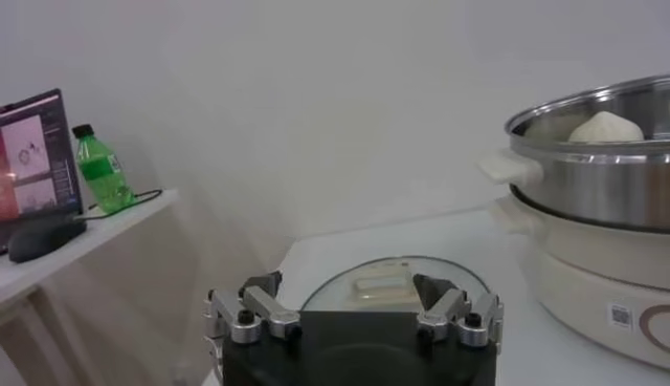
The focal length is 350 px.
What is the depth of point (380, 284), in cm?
49.9
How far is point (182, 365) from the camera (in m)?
1.11
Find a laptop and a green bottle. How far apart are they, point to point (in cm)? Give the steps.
Laptop: pixel (37, 152), depth ≈ 71.2 cm
Green bottle: pixel (103, 167), depth ≈ 62.3 cm
Gap in the image plane ≈ 20.3 cm
Depth gap = 71.2 − 62.3 = 8.9 cm
Total distance = √(gap in the image plane² + depth gap²) = √(20.3² + 8.9²) = 22.2 cm
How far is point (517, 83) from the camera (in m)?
0.62
